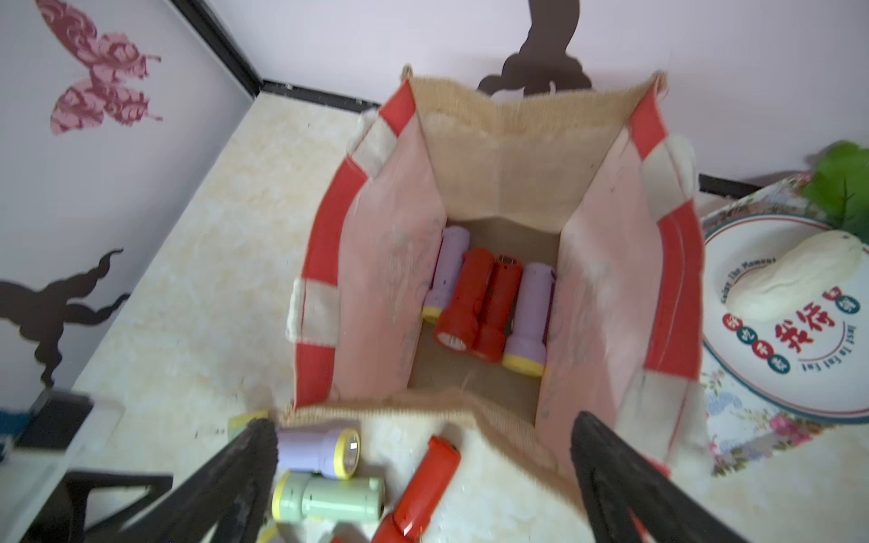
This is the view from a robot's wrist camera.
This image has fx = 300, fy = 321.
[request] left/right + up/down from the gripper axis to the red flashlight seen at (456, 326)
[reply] Right: 3cm, down: 12cm
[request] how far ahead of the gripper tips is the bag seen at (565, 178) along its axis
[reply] 22cm
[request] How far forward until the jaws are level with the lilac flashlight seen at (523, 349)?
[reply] 20cm
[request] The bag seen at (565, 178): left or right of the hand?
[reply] Right
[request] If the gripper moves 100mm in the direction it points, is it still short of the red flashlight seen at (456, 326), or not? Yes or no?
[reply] Yes
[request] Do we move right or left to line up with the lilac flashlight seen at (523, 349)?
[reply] Right
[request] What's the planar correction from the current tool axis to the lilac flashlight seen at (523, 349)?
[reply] Right: 11cm, down: 15cm
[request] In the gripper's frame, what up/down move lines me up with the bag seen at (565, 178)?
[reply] Up: 3cm
